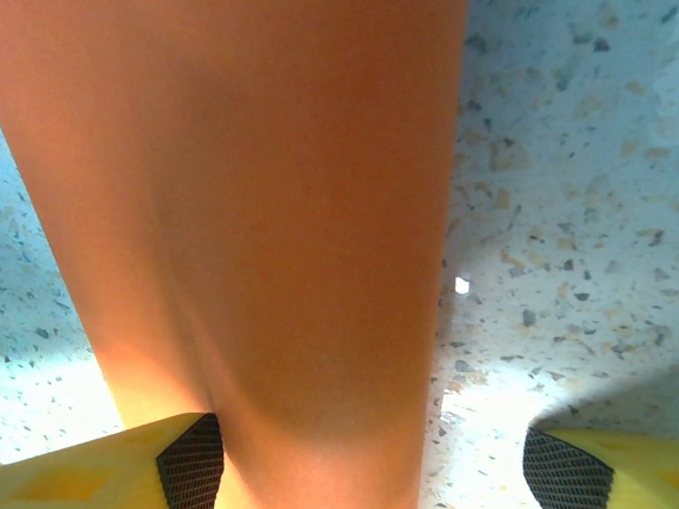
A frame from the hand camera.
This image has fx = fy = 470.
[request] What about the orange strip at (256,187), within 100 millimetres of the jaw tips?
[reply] yes
